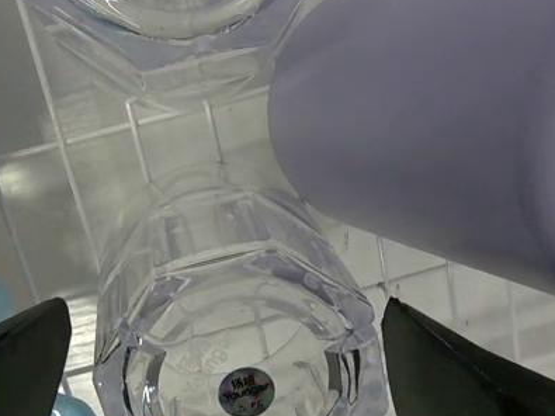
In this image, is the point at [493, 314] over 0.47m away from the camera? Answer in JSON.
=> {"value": false}
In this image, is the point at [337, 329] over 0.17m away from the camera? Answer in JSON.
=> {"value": false}
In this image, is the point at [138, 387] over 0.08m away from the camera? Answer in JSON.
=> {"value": true}
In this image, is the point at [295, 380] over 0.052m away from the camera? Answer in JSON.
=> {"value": true}
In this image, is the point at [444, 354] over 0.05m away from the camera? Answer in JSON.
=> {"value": true}
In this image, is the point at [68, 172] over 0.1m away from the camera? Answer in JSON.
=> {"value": true}
